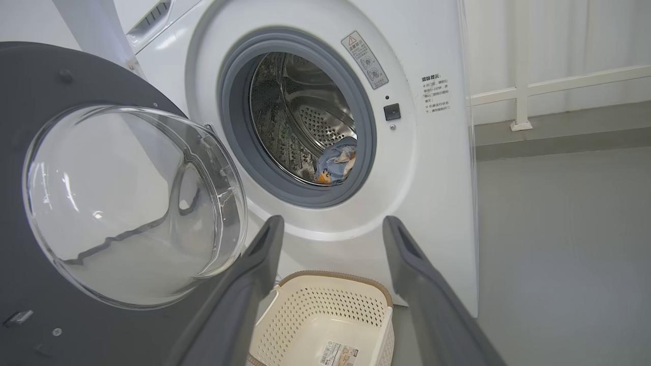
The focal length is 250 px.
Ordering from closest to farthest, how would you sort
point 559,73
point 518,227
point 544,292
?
point 544,292
point 518,227
point 559,73

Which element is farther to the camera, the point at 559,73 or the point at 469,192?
the point at 559,73

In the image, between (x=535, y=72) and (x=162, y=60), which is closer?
(x=162, y=60)

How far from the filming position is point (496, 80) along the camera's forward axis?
0.930m

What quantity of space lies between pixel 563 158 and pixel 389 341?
0.955 m

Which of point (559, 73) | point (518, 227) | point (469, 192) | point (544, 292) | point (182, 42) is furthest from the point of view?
point (559, 73)

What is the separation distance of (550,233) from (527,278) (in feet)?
0.571

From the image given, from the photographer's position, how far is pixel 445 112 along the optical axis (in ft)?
1.017

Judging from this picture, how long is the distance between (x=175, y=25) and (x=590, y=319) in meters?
0.881

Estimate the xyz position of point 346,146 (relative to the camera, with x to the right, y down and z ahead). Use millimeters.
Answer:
(49, -79, 559)

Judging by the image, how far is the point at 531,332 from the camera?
433 millimetres

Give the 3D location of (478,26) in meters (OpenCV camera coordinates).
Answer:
(0.553, -0.556, 0.867)

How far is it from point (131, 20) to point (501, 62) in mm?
1110

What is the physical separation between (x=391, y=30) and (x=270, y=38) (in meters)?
0.183

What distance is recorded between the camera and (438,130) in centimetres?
32.5

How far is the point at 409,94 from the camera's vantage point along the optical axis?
1.080ft

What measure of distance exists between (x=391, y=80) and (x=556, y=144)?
932 millimetres

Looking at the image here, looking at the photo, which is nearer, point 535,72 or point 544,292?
point 544,292

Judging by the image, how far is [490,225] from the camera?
0.703m

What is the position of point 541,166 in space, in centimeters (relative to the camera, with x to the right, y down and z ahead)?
(77.8, -5.2, 86.9)

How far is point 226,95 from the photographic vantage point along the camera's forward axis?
1.530 ft

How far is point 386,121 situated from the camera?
367 millimetres

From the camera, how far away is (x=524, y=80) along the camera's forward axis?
869 millimetres
